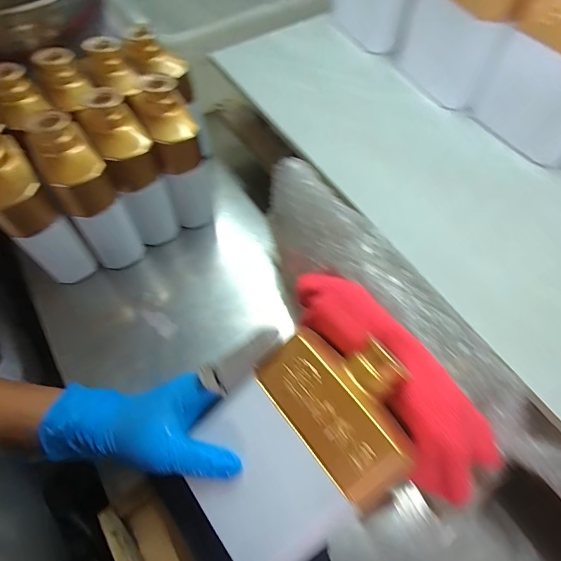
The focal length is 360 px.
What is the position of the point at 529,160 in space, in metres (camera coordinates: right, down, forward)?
(0.270, -0.130, 0.394)

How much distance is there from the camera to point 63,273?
0.434m

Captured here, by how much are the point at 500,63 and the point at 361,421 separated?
390mm

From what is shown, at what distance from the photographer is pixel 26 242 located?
0.381 meters

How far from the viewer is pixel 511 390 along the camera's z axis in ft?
0.865

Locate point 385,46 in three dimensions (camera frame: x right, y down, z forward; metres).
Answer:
(0.134, -0.301, 0.467)

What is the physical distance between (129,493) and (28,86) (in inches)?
17.82

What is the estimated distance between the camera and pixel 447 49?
40.9cm

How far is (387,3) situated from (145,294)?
1.496 feet

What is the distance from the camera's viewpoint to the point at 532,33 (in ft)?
1.094

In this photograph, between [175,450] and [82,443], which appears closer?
[175,450]

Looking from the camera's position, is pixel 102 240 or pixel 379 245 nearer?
pixel 379 245

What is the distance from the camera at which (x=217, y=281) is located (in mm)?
449

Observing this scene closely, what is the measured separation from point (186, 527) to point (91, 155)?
355 mm

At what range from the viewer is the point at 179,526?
0.974ft

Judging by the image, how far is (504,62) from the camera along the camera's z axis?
373mm

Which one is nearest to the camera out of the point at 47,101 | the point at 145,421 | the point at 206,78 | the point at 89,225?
the point at 145,421

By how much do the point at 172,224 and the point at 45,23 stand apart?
0.336 m

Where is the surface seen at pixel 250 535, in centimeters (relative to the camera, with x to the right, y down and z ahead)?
(-1.9, 16.6, 23.6)

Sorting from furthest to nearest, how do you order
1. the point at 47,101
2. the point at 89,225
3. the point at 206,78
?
the point at 206,78 → the point at 47,101 → the point at 89,225

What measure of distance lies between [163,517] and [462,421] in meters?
0.249

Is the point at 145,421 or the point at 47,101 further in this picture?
the point at 47,101

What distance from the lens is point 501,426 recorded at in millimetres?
263
